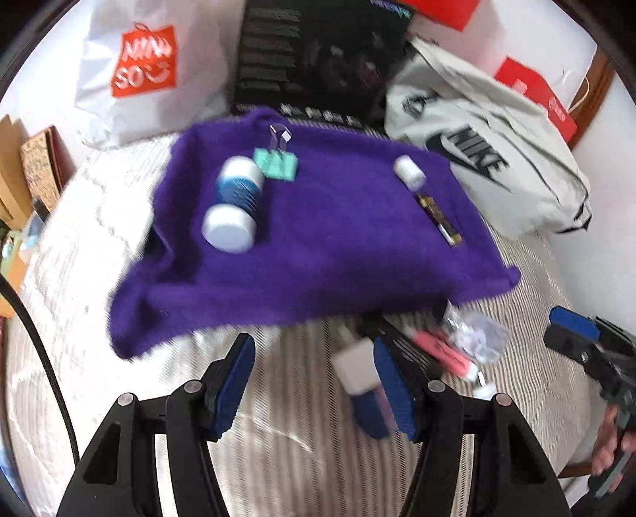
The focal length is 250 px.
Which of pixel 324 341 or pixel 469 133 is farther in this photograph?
pixel 469 133

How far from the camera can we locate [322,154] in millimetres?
264

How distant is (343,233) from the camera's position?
0.711 feet

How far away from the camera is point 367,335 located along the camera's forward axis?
6.94 inches

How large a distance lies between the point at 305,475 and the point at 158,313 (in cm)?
14.0

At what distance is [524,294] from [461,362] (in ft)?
0.670

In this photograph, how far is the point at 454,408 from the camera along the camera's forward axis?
0.196 feet

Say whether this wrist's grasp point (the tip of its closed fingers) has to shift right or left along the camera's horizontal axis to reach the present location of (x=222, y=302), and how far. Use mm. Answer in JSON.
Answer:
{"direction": "left", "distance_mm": 53}

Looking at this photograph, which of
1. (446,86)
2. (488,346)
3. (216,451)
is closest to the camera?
(216,451)

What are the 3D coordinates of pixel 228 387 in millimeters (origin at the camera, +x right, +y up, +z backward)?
(-31, -40, -77)

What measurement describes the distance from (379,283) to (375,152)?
180mm

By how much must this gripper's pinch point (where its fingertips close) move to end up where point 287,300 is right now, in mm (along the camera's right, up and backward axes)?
(-16, 21, -13)

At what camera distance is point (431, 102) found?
26.3cm

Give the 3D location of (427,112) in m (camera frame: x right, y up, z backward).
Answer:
(0.165, 0.240, -0.270)

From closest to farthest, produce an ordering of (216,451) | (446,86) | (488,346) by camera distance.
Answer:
(216,451) < (488,346) < (446,86)

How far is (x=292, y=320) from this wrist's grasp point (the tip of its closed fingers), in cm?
3.3

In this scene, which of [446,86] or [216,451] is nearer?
[216,451]

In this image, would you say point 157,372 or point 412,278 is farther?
point 412,278

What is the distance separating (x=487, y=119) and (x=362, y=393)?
1.269ft

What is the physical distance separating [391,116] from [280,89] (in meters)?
0.175

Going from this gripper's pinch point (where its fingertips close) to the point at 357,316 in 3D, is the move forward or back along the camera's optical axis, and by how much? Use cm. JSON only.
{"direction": "forward", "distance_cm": 5.0}

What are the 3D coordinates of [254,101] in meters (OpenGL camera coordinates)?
(-0.085, 0.249, -0.274)

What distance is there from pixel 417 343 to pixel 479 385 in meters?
0.091

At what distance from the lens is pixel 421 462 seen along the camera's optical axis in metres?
0.046

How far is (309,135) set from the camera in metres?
0.248

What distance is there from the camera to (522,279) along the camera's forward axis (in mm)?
272

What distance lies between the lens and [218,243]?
6.65 inches
